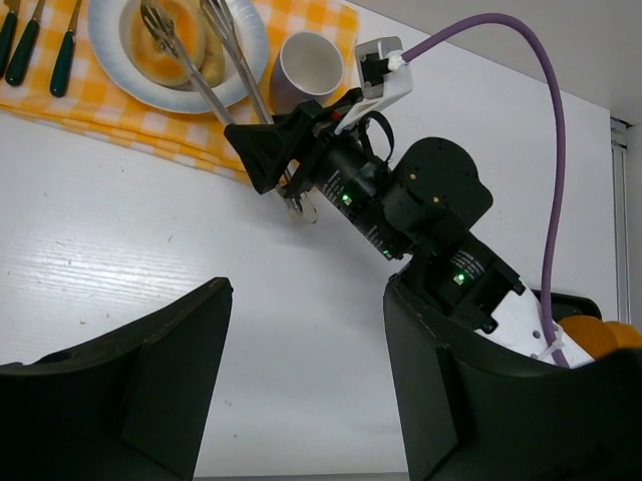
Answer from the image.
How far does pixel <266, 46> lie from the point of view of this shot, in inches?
about 20.3 in
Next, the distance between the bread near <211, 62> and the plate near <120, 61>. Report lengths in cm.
about 10.3 cm
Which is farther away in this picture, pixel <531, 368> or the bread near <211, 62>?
the bread near <211, 62>
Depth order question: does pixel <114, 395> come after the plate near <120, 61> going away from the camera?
no
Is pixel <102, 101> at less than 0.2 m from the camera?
no
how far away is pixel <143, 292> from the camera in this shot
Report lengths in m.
about 0.463 m
